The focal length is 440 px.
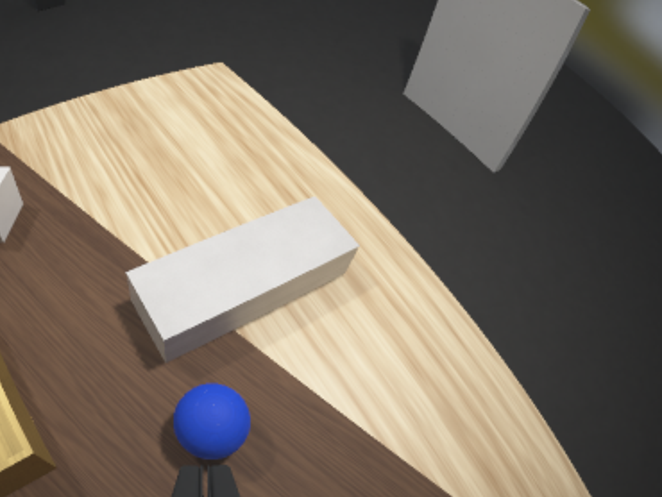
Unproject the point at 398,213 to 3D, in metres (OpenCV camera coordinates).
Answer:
(0.228, -0.117, 1.463)

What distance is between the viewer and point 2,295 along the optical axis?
0.726 ft

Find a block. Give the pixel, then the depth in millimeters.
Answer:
[238, 276], 248 millimeters

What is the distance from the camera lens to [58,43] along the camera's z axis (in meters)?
1.68

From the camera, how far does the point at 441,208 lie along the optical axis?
155.3 centimetres

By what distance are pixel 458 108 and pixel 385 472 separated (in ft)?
6.04

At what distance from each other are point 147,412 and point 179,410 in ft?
0.12

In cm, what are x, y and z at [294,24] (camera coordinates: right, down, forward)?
(-14.1, -128.4, 228.6)

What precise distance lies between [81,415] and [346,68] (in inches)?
82.92

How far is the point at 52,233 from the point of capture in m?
0.26

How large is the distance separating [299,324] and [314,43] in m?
2.19

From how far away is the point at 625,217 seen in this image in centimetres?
207.8

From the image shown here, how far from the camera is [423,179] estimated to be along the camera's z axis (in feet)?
5.34

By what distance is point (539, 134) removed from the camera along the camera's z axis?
226.9cm

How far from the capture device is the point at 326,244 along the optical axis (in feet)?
0.93

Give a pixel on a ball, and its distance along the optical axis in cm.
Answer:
(212, 421), 18.5 cm
